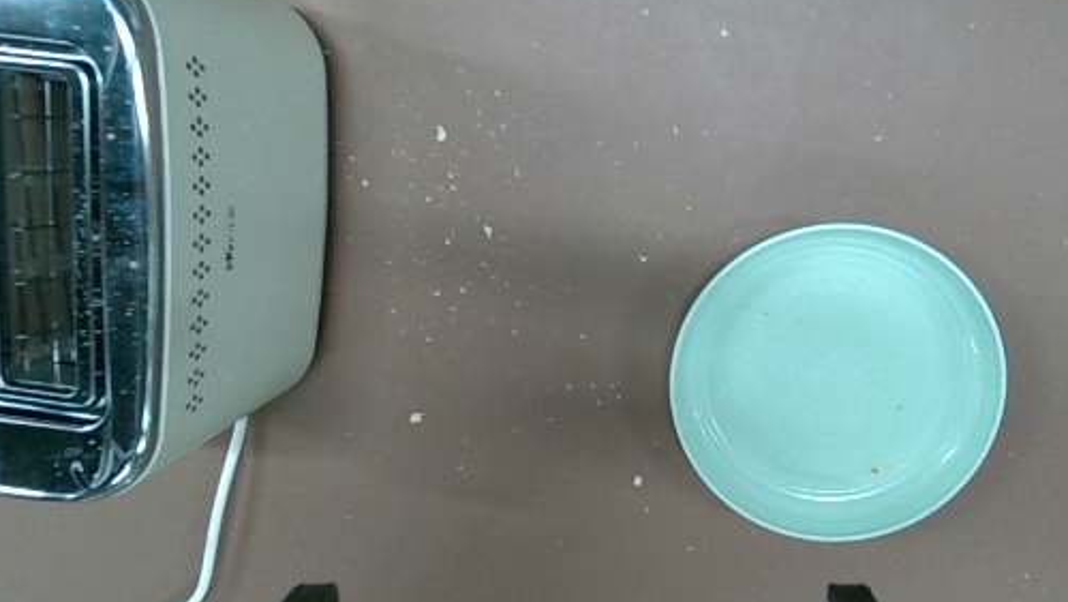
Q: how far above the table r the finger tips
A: ~36.0 centimetres
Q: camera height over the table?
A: ~50.7 centimetres
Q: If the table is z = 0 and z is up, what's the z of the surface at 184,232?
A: ~16.0 centimetres
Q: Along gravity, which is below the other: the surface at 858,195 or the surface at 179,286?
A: The surface at 858,195
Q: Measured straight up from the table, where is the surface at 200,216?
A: ~14.9 centimetres
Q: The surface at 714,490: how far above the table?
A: ~2.4 centimetres
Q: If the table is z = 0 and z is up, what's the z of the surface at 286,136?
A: ~6.7 centimetres
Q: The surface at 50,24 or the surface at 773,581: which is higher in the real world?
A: The surface at 50,24
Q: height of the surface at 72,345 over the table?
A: ~16.9 centimetres
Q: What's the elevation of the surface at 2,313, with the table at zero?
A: ~17.8 centimetres
